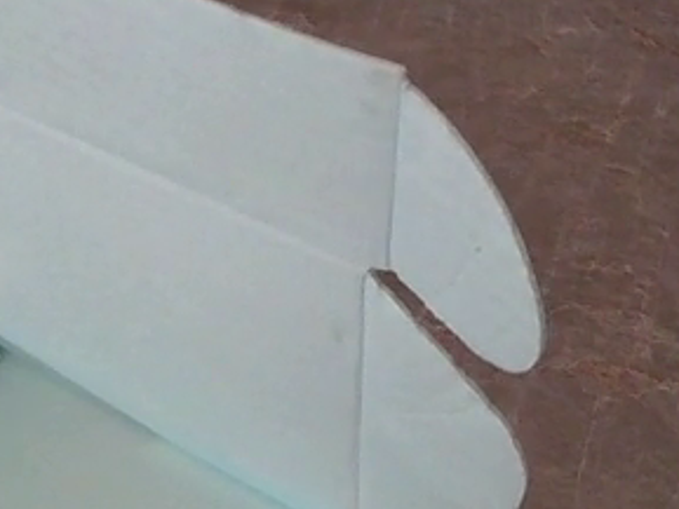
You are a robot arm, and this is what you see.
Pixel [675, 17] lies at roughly 12.6 in from the camera.
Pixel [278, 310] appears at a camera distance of 7.1 in.
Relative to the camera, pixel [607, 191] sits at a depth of 11.7 in.
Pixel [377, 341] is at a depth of 6.6 in.
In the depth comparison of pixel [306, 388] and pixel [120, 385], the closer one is pixel [306, 388].
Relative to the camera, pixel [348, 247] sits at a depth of 6.1 in.
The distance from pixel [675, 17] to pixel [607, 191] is 2.8 in.
